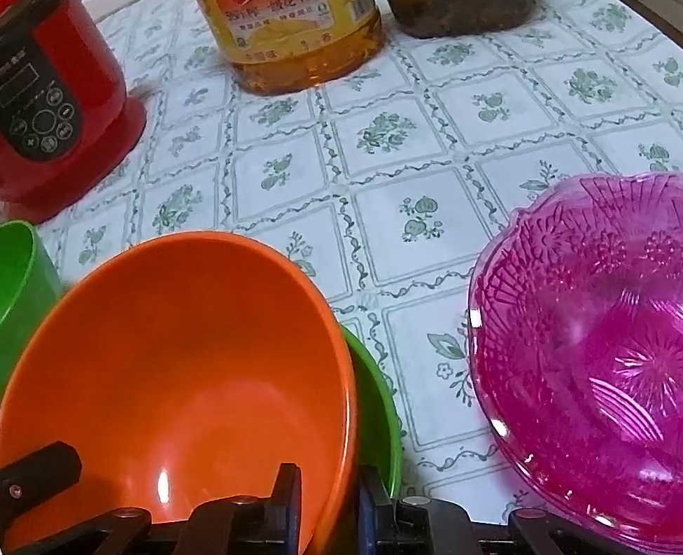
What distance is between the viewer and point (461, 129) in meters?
0.375

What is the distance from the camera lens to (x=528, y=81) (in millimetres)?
392

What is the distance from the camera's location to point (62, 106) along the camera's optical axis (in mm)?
424

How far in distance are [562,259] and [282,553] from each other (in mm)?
210

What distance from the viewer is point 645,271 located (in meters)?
0.239

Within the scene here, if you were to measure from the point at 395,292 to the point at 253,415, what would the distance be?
13.1cm

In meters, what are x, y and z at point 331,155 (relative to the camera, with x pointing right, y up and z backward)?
(-0.007, 0.093, -0.393)

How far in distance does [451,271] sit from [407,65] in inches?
9.86

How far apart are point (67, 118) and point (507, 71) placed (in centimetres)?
39.8

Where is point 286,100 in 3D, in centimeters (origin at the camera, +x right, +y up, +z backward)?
(-5.0, 16.9, -47.6)

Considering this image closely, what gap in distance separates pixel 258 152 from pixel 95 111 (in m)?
0.188

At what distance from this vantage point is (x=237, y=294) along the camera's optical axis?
17.8cm

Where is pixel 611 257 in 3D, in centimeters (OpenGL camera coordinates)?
(13.9, 1.4, -24.5)

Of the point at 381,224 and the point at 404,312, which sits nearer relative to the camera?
the point at 404,312

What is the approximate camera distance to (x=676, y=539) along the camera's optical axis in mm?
135

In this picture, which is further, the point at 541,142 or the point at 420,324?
the point at 541,142

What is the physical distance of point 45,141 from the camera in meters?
0.428

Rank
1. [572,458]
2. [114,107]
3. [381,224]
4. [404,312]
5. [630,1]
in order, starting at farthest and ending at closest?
1. [630,1]
2. [114,107]
3. [381,224]
4. [404,312]
5. [572,458]

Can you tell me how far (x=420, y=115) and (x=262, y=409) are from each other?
28.9 cm

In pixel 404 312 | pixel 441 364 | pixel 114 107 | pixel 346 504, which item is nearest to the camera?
pixel 346 504

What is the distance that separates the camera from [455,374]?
0.832 feet

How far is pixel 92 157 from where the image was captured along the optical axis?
0.478 metres

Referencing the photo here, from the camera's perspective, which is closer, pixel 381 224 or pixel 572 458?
pixel 572 458
